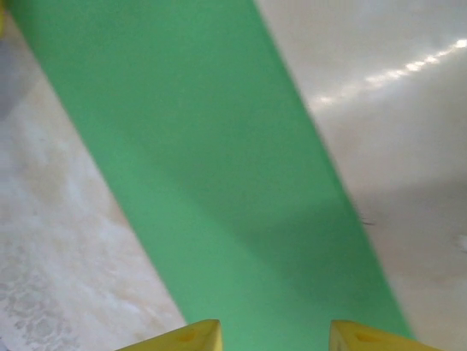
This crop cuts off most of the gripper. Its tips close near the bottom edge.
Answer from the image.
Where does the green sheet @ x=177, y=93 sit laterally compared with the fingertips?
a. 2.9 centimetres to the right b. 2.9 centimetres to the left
b
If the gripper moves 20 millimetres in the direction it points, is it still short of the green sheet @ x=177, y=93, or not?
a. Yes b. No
a
